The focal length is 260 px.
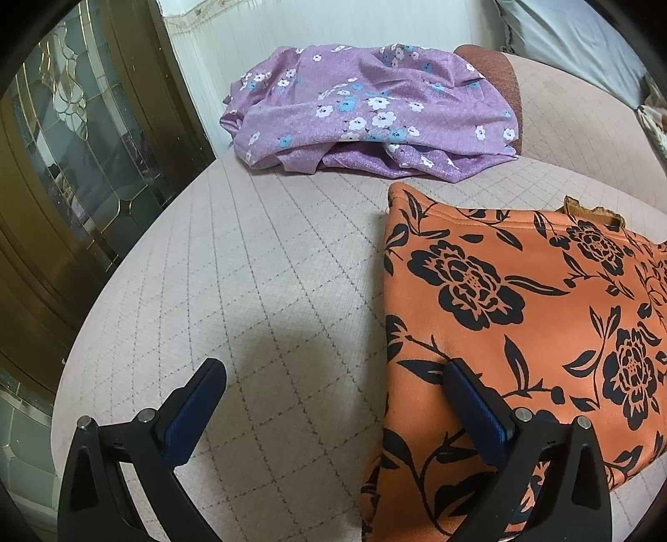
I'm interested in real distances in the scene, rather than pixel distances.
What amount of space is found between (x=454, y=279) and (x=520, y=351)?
0.199 ft

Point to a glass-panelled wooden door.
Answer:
(62, 166)

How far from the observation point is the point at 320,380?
150mm

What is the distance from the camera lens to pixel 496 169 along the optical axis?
286 mm

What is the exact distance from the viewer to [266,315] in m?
0.19

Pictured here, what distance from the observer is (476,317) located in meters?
0.13

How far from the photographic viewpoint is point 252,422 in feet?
0.45

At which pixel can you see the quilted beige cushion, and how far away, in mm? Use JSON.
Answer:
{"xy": [259, 292], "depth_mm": 208}

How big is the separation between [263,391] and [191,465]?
0.08 metres

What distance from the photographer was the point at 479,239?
0.18 meters

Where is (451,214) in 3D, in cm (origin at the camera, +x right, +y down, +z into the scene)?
(10.1, -6.1, 19.6)

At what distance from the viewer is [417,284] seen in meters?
0.14

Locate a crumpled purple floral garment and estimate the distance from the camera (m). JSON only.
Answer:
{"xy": [367, 112], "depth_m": 0.251}

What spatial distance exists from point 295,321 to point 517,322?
5.90 inches

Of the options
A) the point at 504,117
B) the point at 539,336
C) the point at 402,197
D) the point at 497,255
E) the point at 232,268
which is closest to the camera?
the point at 539,336

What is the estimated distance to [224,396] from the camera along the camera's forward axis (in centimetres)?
15.1

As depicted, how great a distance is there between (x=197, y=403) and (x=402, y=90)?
406 mm

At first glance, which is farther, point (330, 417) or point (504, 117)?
point (504, 117)

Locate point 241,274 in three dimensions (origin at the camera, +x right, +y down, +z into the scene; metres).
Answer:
(-0.084, -0.011, 0.226)

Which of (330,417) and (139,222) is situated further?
(139,222)
